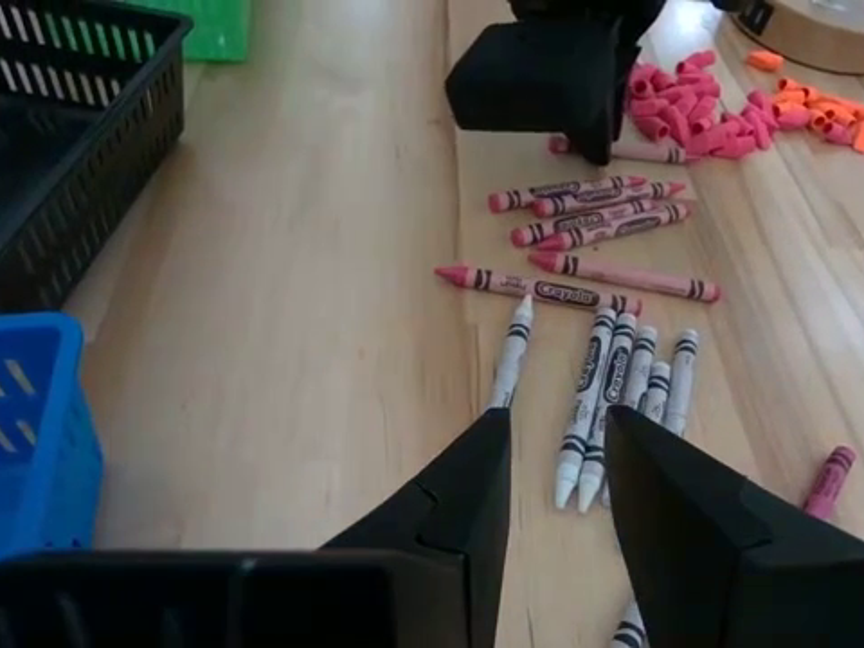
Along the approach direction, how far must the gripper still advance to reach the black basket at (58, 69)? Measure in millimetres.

Roughly 192 millimetres.

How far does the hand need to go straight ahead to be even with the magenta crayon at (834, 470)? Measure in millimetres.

Roughly 96 millimetres.

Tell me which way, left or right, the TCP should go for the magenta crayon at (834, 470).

Right.

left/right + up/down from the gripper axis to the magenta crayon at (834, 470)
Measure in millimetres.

115 millimetres to the right, then 75 millimetres down.

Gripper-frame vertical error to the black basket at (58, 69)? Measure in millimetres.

73 millimetres up.

